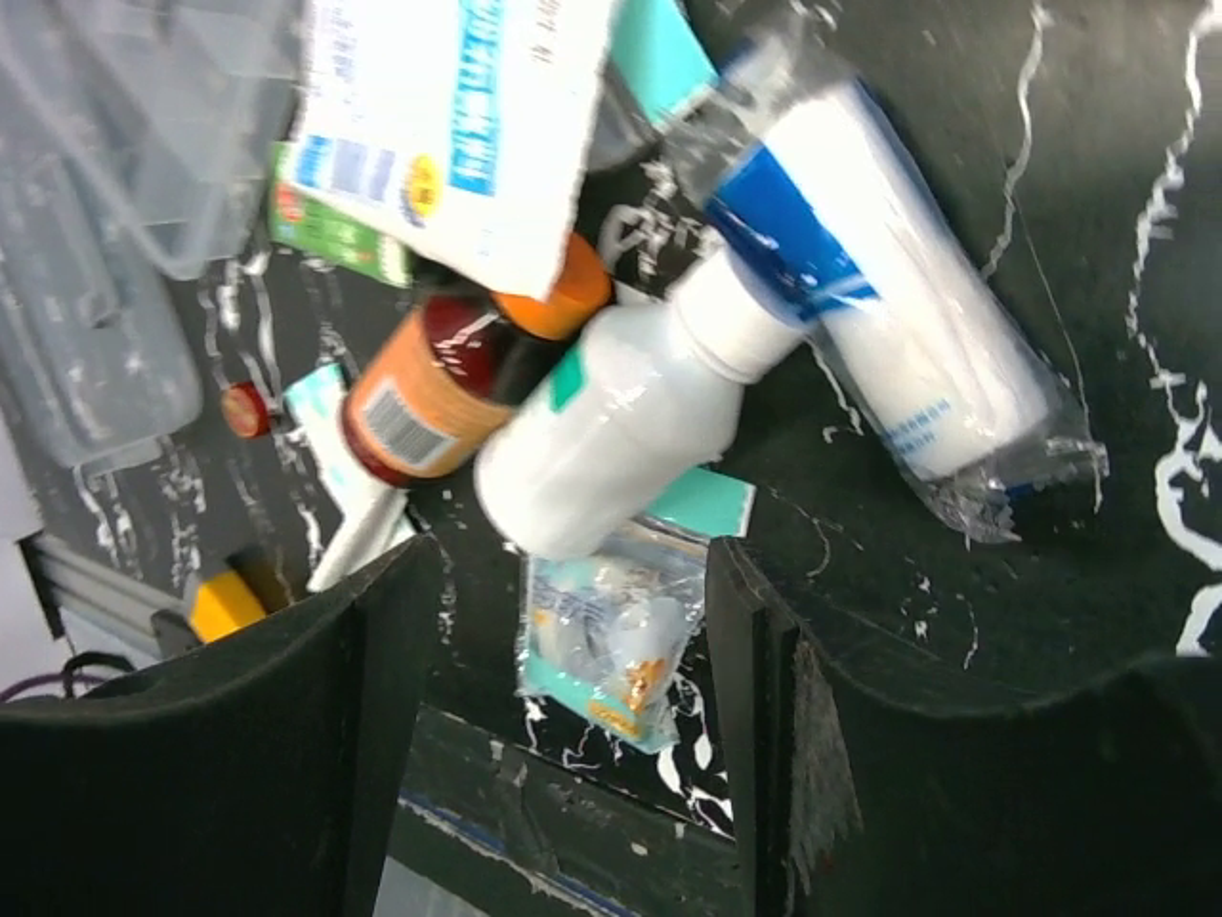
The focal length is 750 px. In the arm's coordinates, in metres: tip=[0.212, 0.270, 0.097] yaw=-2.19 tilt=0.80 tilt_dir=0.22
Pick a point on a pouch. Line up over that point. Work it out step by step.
Pouch: at (602, 660)
Spot straight below the gripper: (706, 468)
Error right in the picture ≈ -0.032 m
Error up in the picture ≈ -0.073 m
Picture right, in the arm's axes = (cos(yaw), sin(yaw)) = (cos(-2.19), sin(-2.19)) = (-0.580, -0.814)
Picture up, in the arm's axes = (-sin(yaw), cos(yaw)) = (0.814, -0.580)
Move = error right × picture right + error up × picture up = -0.032 × (-0.580, -0.814) + (-0.073) × (0.814, -0.580) = (-0.041, 0.068) m
New position = tip + move = (0.212, 0.270) + (-0.041, 0.068) = (0.171, 0.338) m
Distance to move = √((-0.041)² + 0.068²) = 0.079 m
Already lined up (within 0.02 m)? 0.079 ≥ 0.02, so no
